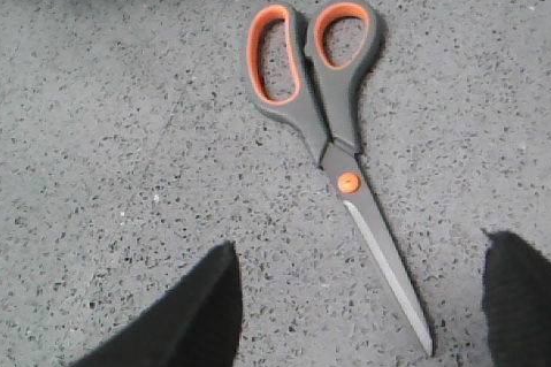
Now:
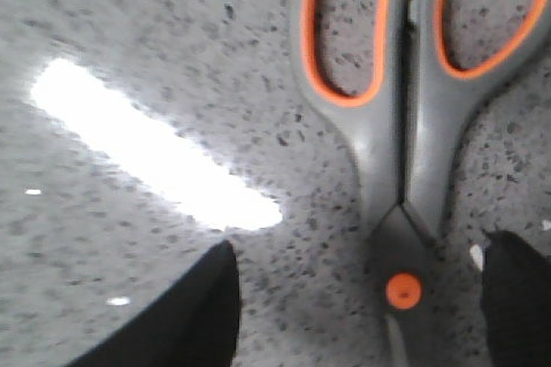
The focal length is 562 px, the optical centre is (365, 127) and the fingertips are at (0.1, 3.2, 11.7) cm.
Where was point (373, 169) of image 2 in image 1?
[310, 128]
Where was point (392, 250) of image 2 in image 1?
[334, 165]
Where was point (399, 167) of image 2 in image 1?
[324, 124]
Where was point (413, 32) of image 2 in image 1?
[311, 63]
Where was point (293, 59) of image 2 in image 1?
[252, 97]
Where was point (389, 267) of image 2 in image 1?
[336, 174]
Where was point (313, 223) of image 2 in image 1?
[289, 178]
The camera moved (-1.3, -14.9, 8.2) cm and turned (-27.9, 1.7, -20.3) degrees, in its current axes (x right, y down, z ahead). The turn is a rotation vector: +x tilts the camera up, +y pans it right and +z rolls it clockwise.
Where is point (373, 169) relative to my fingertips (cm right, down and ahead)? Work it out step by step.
Same point in image 1: (310, 128)
Lens distortion: small
Without the rotation = (310, 128) rotated by (27.9, -1.7, 20.3) degrees = (341, -190)
Shift in y = -190 - 169 = -359 px
Pixels from centre = -190 - 127 = -317 px
Depth = (focal length * move down - pixels from centre * move ahead) / shift = (562 * (-14.9) - (-317) * 8.2) / (-359) = (-8373.8 - (-2599.4)) / (-359) = -5774.4 / (-359) = 16.1 cm
Right of the camera = (x - centre x) * depth / focal length = (373 - 365) * 16.1 / 562 = 0.2 cm
Down from the camera = (y - centre y) * depth / focal length = (169 - 127) * 16.1 / 562 = 1.2 cm
From the fingertips = (right, down, depth) - fingertips = (0.2, 1.2, 16.1) - (0.1, 3.2, 11.7) = (0.1, -2.0, 4.4) cm
Would the fingertips close on that exact spot? no
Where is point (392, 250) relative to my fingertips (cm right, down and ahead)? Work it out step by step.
Same point in image 1: (334, 165)
Lens distortion: small
Without the rotation = (334, 165) rotated by (27.9, -1.7, 20.3) degrees = (353, -136)
Shift in y = -136 - 250 = -386 px
Pixels from centre = -136 - 127 = -263 px
Depth = (focal length * move down - pixels from centre * move ahead) / shift = (562 * (-14.9) - (-263) * 8.2) / (-386) = (-8373.8 - (-2156.6)) / (-386) = -6217.2 / (-386) = 16.1 cm
Right of the camera = (x - centre x) * depth / focal length = (392 - 365) * 16.1 / 562 = 0.8 cm
Down from the camera = (y - centre y) * depth / focal length = (250 - 127) * 16.1 / 562 = 3.5 cm
From the fingertips = (right, down, depth) - fingertips = (0.8, 3.5, 16.1) - (0.1, 3.2, 11.7) = (0.7, 0.3, 4.4) cm
Would the fingertips close on that exact spot? no
